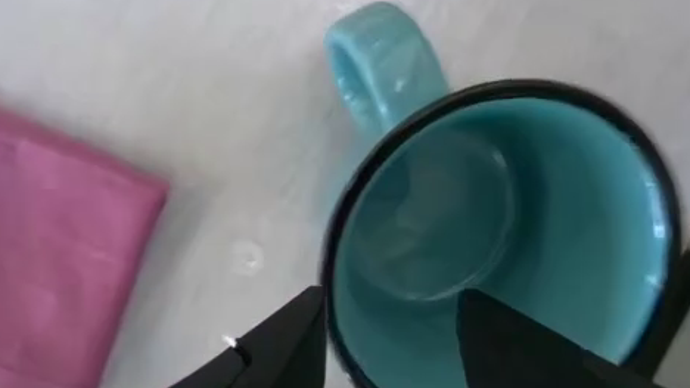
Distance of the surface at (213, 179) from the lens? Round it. 22 centimetres
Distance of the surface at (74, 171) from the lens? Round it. 20 centimetres
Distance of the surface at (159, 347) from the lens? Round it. 24 centimetres
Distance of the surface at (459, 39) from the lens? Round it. 23 centimetres
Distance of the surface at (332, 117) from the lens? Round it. 23 centimetres
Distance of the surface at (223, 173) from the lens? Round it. 23 centimetres
